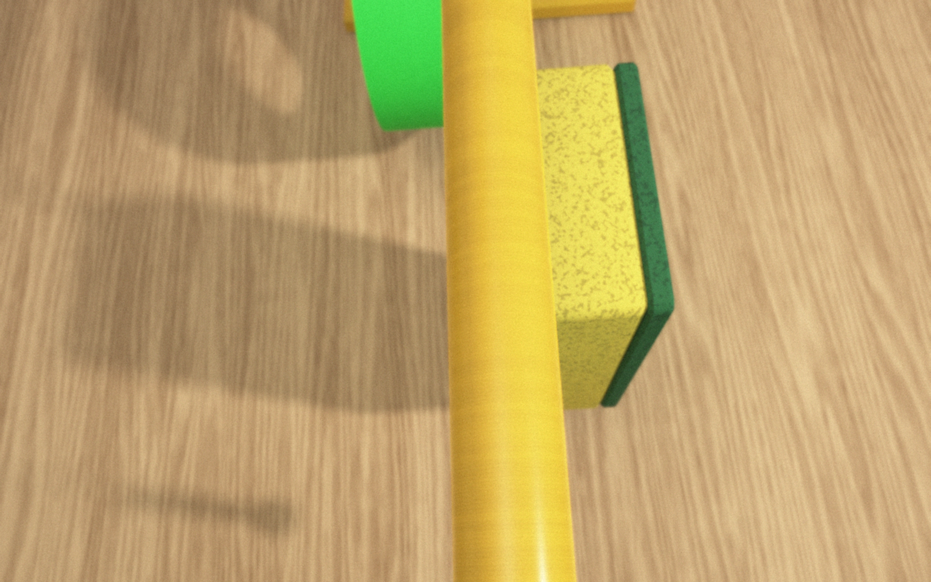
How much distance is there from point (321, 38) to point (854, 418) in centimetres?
33.3

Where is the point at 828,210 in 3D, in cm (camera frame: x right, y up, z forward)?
(17.6, 3.9, 35.0)

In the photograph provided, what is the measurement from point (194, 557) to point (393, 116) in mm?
205

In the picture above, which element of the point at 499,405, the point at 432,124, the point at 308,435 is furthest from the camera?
the point at 308,435

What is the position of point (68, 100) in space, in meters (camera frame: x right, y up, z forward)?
(-0.223, 0.107, 0.406)

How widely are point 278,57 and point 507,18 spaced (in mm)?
305

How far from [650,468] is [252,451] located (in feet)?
0.578

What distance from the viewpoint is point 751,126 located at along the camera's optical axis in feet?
1.214

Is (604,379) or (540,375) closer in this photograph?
(540,375)

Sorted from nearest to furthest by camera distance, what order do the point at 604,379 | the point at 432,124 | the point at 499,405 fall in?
the point at 499,405 < the point at 604,379 < the point at 432,124

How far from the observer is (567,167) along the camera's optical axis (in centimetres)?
18.0

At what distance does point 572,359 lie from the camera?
0.655ft

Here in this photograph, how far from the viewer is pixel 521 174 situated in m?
0.123

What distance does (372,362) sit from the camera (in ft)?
1.109

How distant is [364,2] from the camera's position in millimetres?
256

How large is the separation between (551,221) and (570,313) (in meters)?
0.023

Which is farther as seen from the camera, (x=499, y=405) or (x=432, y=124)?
(x=432, y=124)

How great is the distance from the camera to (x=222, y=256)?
36.4 cm

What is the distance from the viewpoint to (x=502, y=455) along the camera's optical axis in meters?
0.105

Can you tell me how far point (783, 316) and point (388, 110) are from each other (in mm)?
200

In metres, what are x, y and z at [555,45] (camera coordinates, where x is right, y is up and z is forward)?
(0.049, 0.134, 0.397)

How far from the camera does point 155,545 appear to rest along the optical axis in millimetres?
314

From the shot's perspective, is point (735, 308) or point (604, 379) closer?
point (604, 379)
